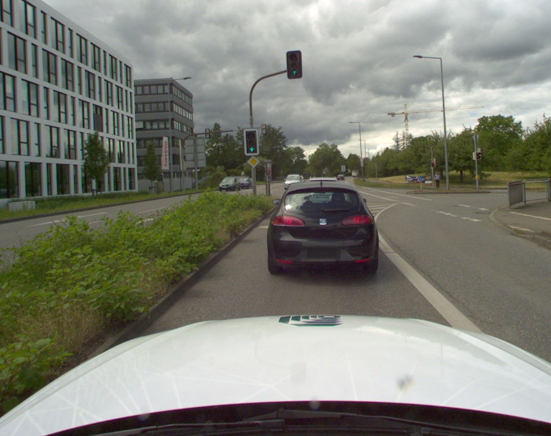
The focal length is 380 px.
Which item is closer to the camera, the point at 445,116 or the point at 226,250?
the point at 226,250

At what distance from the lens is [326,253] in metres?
5.46

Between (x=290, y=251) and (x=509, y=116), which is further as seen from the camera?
(x=509, y=116)

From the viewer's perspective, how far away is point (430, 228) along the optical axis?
10.4 metres

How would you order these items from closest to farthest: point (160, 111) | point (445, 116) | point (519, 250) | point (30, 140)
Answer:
point (519, 250) < point (445, 116) < point (30, 140) < point (160, 111)

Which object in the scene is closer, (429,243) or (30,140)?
(429,243)

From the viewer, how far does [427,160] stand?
43.0 meters

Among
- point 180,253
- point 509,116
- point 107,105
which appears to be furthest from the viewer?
point 509,116

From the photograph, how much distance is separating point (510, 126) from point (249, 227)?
5977 centimetres

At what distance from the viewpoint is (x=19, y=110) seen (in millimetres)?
32563

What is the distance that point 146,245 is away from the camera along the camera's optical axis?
5.96 meters

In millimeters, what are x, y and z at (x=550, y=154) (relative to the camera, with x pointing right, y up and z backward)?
(32554, 7222, -41231)

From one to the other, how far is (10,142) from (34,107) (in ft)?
15.9

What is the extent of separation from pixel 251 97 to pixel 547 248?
12742mm

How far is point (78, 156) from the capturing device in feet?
134

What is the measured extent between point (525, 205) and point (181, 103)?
71087mm

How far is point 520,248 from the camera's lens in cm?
727

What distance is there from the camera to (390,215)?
1396cm

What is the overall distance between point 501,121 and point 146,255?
64619 millimetres

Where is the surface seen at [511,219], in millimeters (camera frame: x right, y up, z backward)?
(7344, -54, -11162)

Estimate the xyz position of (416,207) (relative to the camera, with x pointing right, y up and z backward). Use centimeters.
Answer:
(647, 47, -1662)

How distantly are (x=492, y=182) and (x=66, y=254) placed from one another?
47653 millimetres

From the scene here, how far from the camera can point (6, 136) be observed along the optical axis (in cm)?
3139
